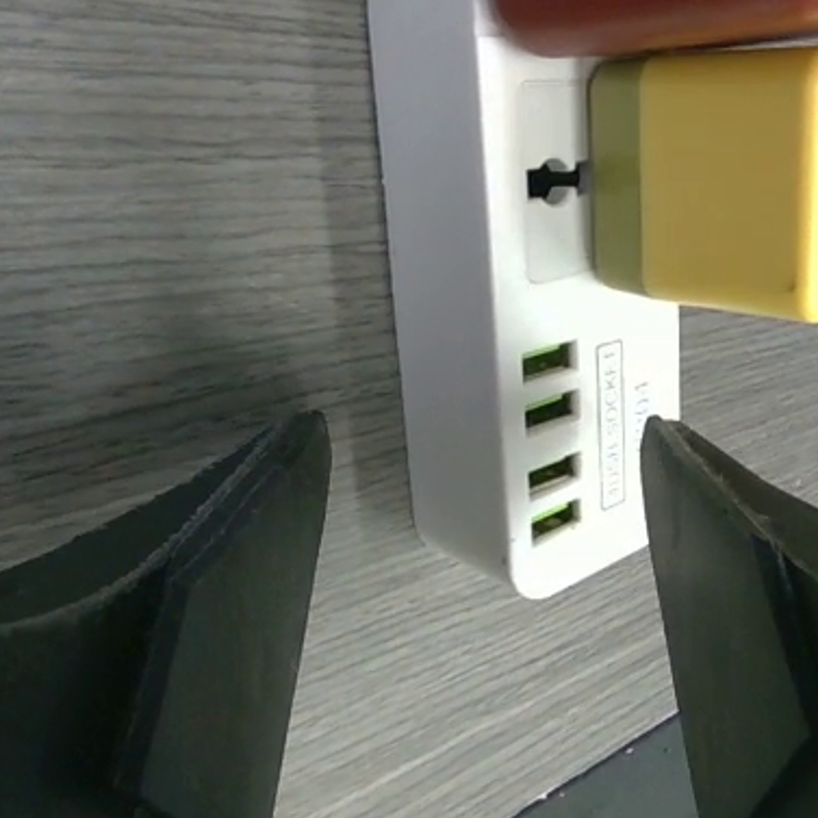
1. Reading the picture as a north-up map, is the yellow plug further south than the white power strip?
No
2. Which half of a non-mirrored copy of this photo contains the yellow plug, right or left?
Right
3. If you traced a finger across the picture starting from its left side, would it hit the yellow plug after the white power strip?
Yes
